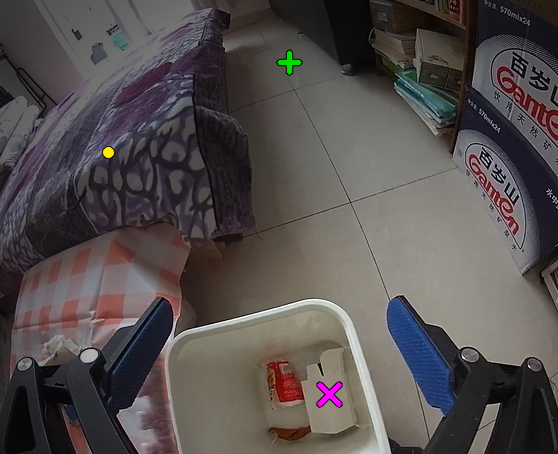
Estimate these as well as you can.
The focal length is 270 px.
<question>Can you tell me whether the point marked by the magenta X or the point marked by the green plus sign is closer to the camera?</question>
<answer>point marked by the magenta X</answer>
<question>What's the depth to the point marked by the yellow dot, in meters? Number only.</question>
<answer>0.401</answer>
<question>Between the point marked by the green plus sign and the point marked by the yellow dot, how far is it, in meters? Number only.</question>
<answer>1.038</answer>
